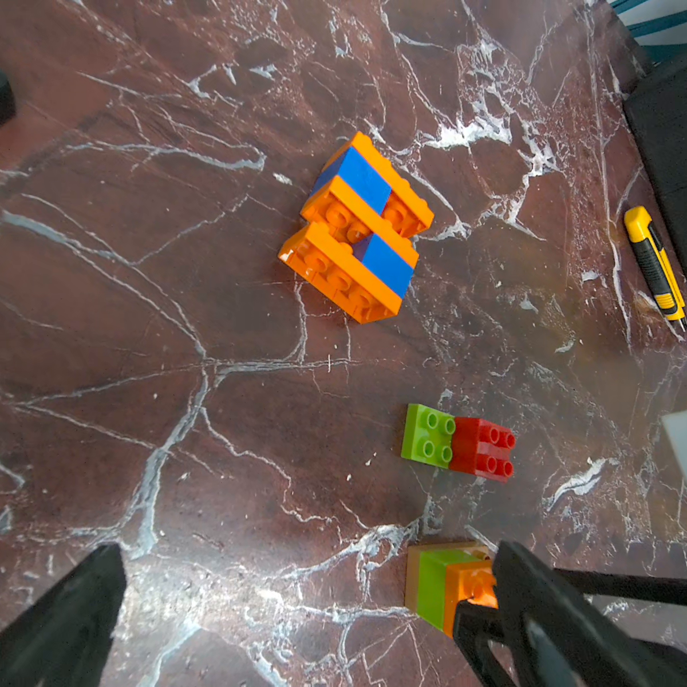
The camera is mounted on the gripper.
Say whether the arm needs to shift left or right to align with the orange-and-blue lego assembly @ (356,256).
=> right
Would the orange-and-blue lego assembly @ (356,256) remain out ahead of the end effector after it moves 0.064 metres forward?
=> yes
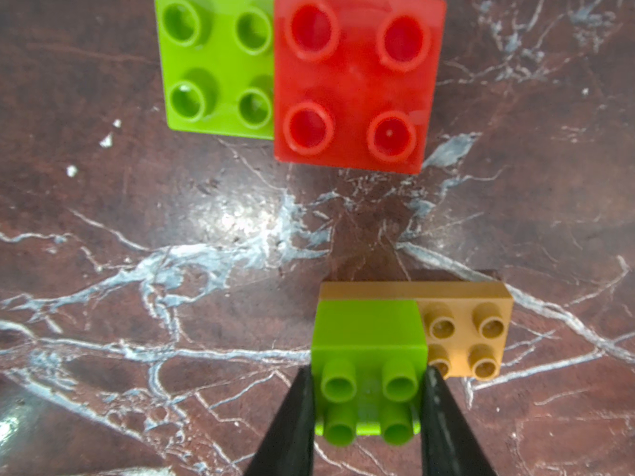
Say whether the arm needs to shift left or right to align with the lime-green lego brick @ (213,24).
=> left
Would the lime-green lego brick @ (213,24) remain out ahead of the end effector after it moves 0.01 metres forward?
=> yes
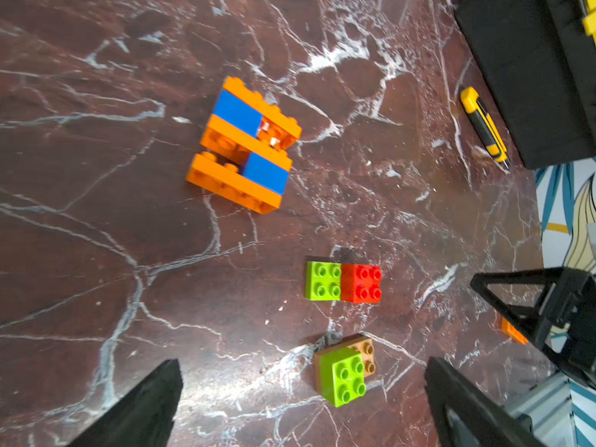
Say whether the arm needs to shift left or right to align with the orange-and-blue build.
=> left
Would the lime-green brick @ (321,272) remain out ahead of the end effector after it moves 0.054 metres forward?
=> yes
